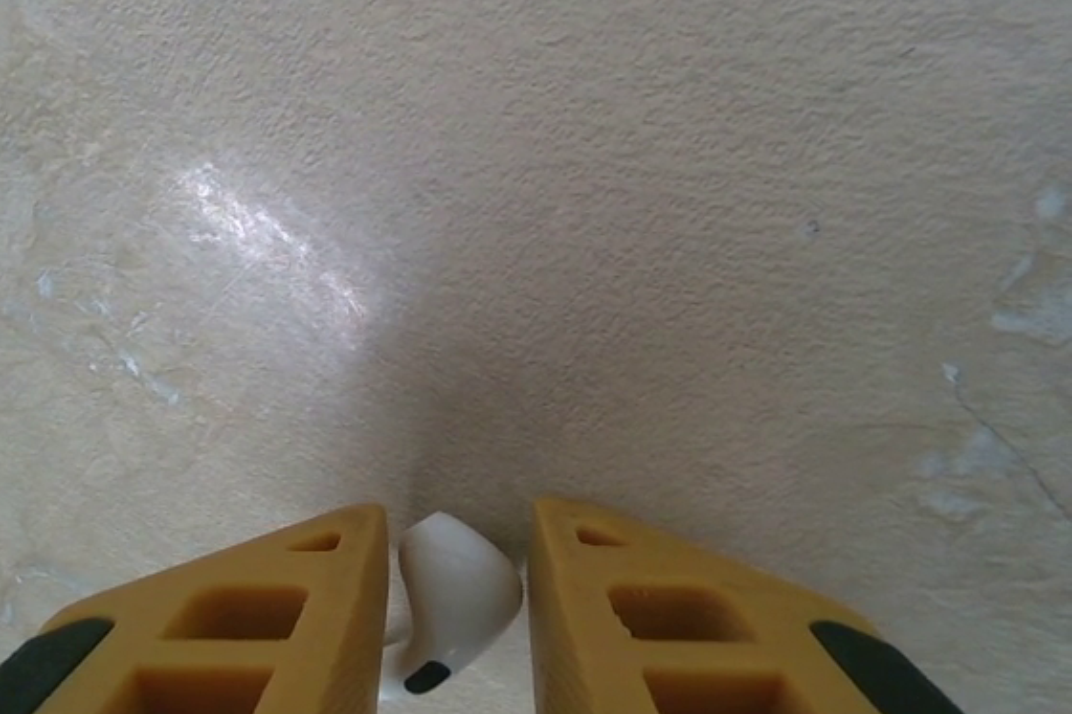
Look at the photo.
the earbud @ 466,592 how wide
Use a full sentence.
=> The real width of the earbud @ 466,592 is roughly 13 millimeters.
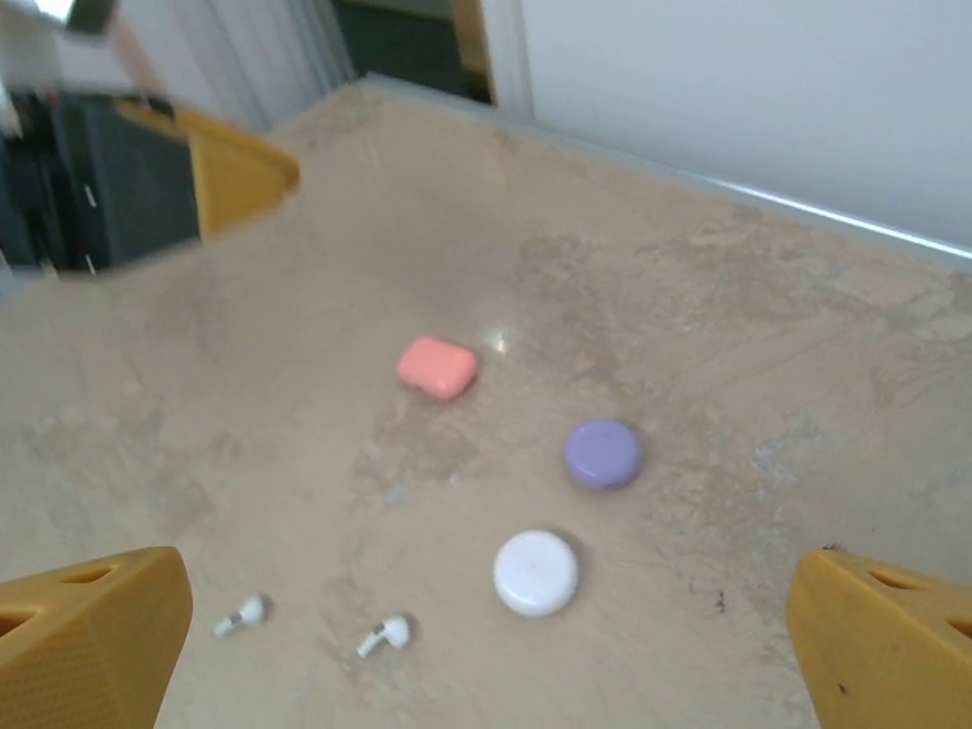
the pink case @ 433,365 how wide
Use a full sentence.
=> The real width of the pink case @ 433,365 is roughly 59 millimeters.
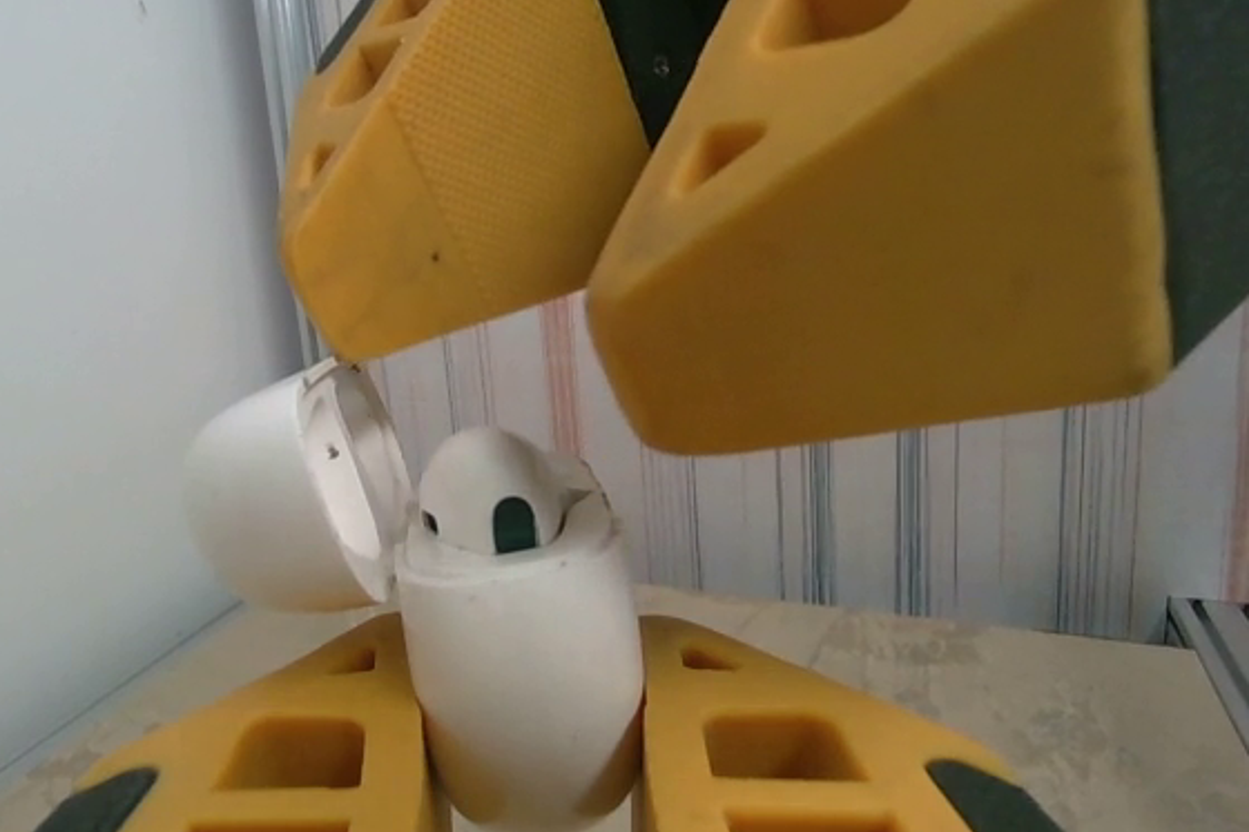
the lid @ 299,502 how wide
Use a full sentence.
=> The real width of the lid @ 299,502 is roughly 22 millimeters.
